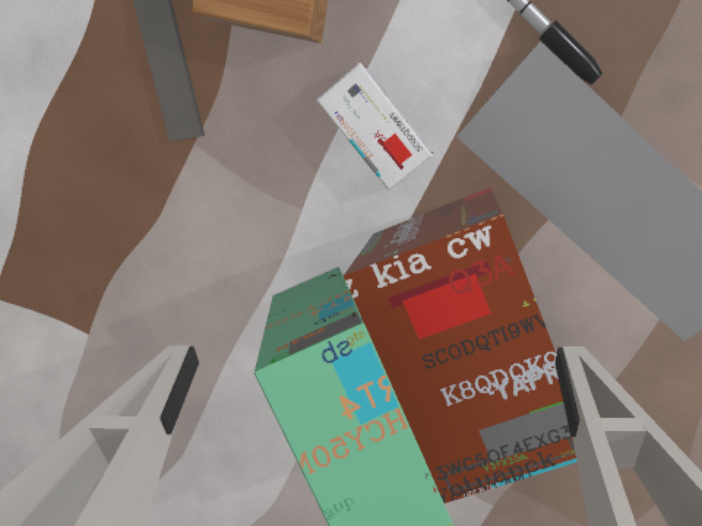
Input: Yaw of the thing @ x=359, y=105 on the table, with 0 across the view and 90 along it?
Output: 50°
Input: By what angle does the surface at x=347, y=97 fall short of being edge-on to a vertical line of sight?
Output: 90°
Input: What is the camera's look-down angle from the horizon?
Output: 73°
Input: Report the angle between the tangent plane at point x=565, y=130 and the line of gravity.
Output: 73°
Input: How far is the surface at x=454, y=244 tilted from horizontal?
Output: 0°
